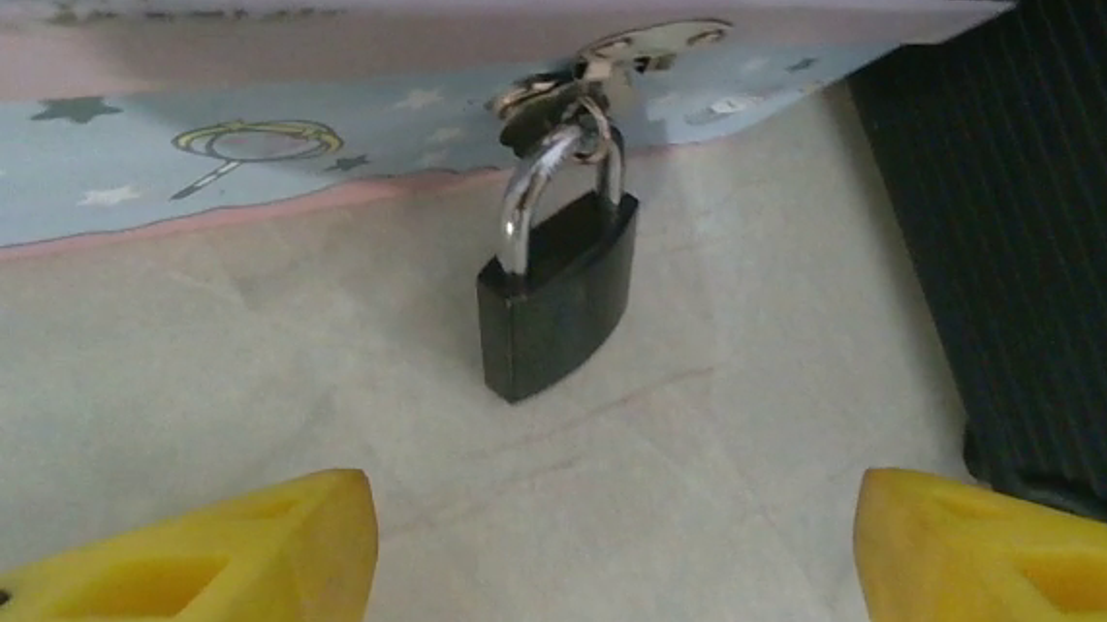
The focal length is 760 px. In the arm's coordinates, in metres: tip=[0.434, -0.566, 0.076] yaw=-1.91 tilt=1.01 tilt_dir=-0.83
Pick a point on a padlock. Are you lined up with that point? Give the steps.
Padlock: at (559, 279)
Where the gripper would land, going straight down: (453, 518)
Gap right in the picture ≈ 0.003 m
Gap up in the picture ≈ 0.035 m
Picture right, in the arm's axes = (cos(yaw), sin(yaw)) = (cos(-1.91), sin(-1.91)) = (-0.333, -0.943)
Picture up, in the arm's axes = (-sin(yaw), cos(yaw)) = (0.943, -0.333)
Move = gap right · picture right + gap up · picture up = 0.003 · (-0.333, -0.943) + 0.035 · (0.943, -0.333) = (0.032, -0.014) m
Goal = tip + move = (0.434, -0.566) + (0.032, -0.014) = (0.466, -0.580) m
Distance to move = √(0.032² + (-0.014)²) = 0.035 m
Lined up (within 0.02 m)? 0.035 ≥ 0.02, so no
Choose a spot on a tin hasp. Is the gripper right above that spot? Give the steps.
Tin hasp: at (640, 51)
Where the gripper would land, going straight down: (453, 518)
Gap right in the picture ≈ -0.009 m (measured parallel to the ground, though from here the point appears right of the landing spot)
Gap up in the picture ≈ 0.054 m
Picture right, in the arm's axes = (cos(yaw), sin(yaw)) = (cos(-1.91), sin(-1.91)) = (-0.333, -0.943)
Picture up, in the arm's axes = (-sin(yaw), cos(yaw)) = (0.943, -0.333)
Move = gap right · picture right + gap up · picture up = -0.009 · (-0.333, -0.943) + 0.054 · (0.943, -0.333) = (0.054, -0.009) m
Goal = tip + move = (0.434, -0.566) + (0.054, -0.009) = (0.488, -0.575) m
Distance to move = √(0.054² + (-0.009)²) = 0.055 m
Lined up (within 0.02 m)? 0.055 ≥ 0.02, so no
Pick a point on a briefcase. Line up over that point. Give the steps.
Briefcase: at (1106, 144)
Where the gripper would land, going straight down: (453, 518)
Gap right in the picture ≈ 0.109 m
Gap up in the picture ≈ 0.072 m
Picture right, in the arm's axes = (cos(yaw), sin(yaw)) = (cos(-1.91), sin(-1.91)) = (-0.333, -0.943)
Picture up, in the arm's axes = (-sin(yaw), cos(yaw)) = (0.943, -0.333)
Move = gap right · picture right + gap up · picture up = 0.109 · (-0.333, -0.943) + 0.072 · (0.943, -0.333) = (0.032, -0.127) m
Goal = tip + move = (0.434, -0.566) + (0.032, -0.127) = (0.466, -0.693) m
Distance to move = √(0.032² + (-0.127)²) = 0.131 m
Already lined up (within 0.02 m)? 0.131 ≥ 0.02, so no
